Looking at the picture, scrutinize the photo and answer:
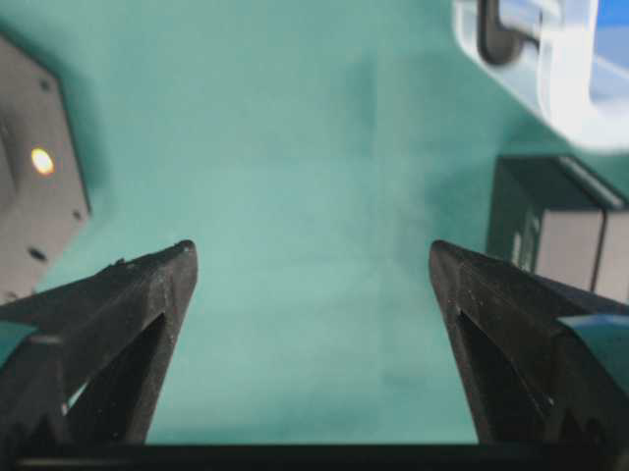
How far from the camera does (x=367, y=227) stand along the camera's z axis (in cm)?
42.3

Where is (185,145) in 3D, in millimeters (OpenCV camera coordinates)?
(-75, -53, 392)

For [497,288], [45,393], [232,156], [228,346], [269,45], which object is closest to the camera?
[45,393]

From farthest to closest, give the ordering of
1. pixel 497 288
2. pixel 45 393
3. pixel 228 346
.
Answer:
pixel 228 346, pixel 497 288, pixel 45 393

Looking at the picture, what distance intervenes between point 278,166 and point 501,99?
5.72 inches

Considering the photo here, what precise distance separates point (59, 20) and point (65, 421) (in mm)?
318

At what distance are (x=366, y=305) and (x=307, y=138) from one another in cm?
13.2

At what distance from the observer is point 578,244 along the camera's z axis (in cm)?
33.2

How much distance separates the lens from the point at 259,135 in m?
0.392

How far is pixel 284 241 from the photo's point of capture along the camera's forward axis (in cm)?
42.5

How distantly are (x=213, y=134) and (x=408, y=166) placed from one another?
12.6 cm

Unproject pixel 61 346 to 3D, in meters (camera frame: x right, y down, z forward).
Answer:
(-0.036, 0.017, 0.093)

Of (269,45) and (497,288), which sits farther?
(269,45)

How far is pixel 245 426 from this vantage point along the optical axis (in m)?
0.495

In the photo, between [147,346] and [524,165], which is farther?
[524,165]

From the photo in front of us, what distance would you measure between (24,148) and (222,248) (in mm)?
138

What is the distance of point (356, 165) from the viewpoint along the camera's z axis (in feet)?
1.322

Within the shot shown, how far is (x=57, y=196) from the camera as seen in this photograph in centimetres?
38.4

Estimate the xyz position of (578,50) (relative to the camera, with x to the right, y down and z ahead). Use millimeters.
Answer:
(95, -63, 216)

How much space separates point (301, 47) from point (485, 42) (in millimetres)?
126

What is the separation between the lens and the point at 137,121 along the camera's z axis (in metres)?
0.384

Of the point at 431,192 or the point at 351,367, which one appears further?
the point at 351,367

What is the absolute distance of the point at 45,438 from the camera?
0.294 feet
